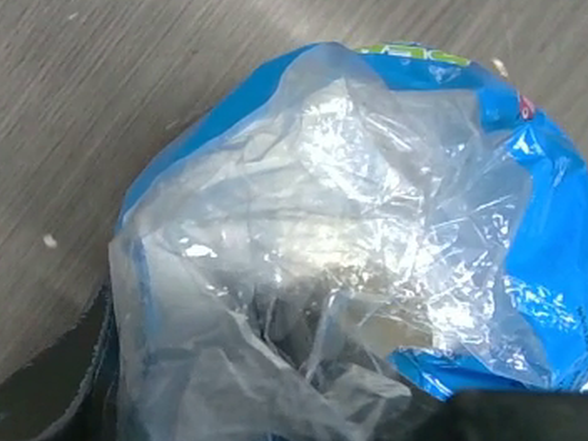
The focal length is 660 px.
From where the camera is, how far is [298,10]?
0.242 metres

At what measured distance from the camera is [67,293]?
241mm

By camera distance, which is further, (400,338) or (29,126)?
(29,126)

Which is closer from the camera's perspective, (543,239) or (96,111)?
(543,239)

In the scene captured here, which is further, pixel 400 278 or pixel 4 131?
pixel 4 131

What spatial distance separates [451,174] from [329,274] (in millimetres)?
31

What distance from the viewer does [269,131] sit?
0.106m

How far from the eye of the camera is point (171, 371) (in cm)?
8.9

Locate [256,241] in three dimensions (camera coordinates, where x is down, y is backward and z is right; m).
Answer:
(0.003, -0.097, -0.006)

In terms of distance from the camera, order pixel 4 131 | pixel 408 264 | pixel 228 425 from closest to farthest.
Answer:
pixel 228 425 → pixel 408 264 → pixel 4 131

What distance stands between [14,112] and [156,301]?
0.526ft

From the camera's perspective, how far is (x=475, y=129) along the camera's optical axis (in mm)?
122

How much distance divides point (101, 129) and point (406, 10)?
0.404 feet

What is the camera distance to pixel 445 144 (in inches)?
4.60

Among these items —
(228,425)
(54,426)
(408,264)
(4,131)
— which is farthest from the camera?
(4,131)

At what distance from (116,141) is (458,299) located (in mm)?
161

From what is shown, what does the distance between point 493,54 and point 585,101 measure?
4.5 cm

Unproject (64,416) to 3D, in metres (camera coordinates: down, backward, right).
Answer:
(0.021, -0.067, -0.024)

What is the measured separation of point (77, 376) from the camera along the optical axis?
0.274ft

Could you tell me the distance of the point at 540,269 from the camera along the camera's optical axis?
12.0 cm

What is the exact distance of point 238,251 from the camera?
3.77 inches

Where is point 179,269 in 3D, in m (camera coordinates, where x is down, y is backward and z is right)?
(0.007, -0.094, -0.017)
